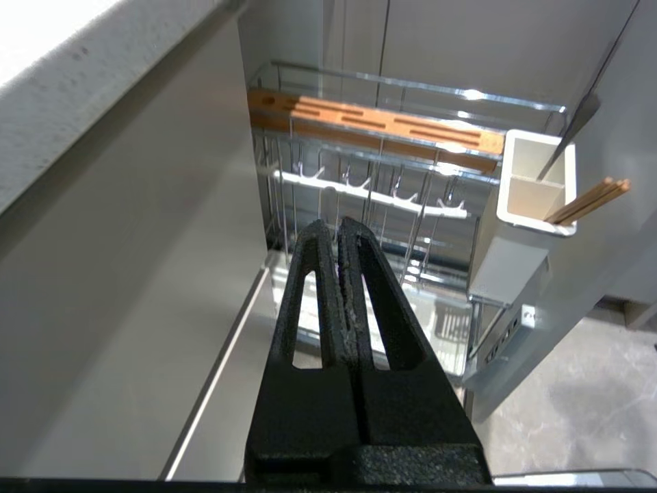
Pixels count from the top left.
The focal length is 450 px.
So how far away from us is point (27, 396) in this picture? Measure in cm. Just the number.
23
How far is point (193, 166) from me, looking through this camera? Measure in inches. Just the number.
14
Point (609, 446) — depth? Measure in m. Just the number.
0.91
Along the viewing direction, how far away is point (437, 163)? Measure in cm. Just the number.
60
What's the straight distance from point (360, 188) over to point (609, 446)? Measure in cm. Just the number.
75
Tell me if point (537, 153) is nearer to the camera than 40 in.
Yes.
